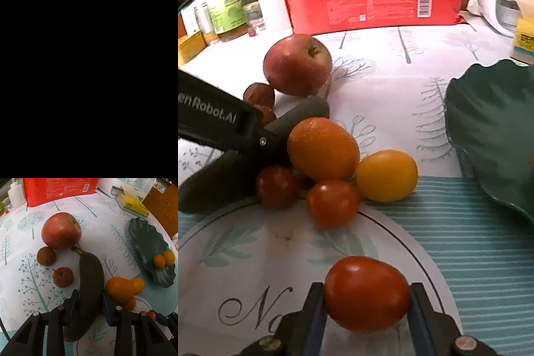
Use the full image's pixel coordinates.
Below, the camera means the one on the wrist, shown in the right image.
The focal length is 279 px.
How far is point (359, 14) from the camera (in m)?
0.347
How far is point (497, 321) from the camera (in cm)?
12.3
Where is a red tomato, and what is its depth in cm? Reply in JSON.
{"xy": [367, 294], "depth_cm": 10.5}
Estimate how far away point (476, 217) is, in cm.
15.9
